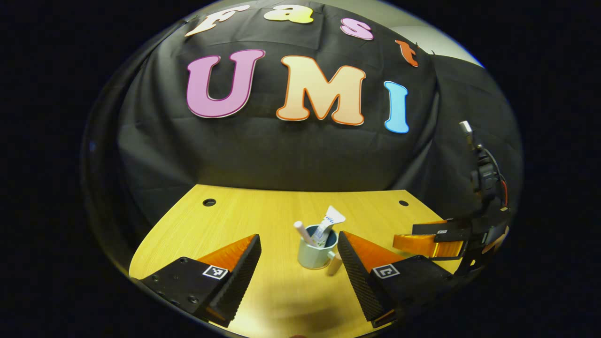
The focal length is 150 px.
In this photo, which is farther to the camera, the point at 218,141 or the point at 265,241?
the point at 218,141

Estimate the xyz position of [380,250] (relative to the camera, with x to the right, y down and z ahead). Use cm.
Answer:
(6.7, 7.5, 9.5)

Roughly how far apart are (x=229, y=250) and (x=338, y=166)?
1.962 feet

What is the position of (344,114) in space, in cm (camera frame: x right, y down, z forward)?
(17.6, -25.5, 53.0)

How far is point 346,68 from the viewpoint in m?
0.43

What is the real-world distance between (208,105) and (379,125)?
0.70 meters

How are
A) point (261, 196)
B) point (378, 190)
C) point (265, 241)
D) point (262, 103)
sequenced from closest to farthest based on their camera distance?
point (265, 241) < point (262, 103) < point (261, 196) < point (378, 190)

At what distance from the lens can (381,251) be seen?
94 mm

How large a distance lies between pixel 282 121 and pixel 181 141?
0.42 meters

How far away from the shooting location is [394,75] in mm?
470

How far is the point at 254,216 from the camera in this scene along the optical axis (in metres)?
0.46

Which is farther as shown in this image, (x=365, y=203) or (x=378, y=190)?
(x=378, y=190)

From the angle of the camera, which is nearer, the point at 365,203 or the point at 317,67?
the point at 317,67

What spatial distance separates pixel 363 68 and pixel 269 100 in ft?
1.39

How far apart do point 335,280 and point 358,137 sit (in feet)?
1.92

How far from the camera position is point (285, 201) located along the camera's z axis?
1.900 ft

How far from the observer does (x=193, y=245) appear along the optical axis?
0.28 m

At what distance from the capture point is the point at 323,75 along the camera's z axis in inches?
17.29

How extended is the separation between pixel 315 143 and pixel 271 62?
1.290 feet

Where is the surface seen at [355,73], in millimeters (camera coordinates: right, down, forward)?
(223, -444, 449)

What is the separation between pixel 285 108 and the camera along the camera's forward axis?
1.572 ft

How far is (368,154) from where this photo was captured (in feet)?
2.09

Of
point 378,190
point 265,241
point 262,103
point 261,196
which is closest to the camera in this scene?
point 265,241
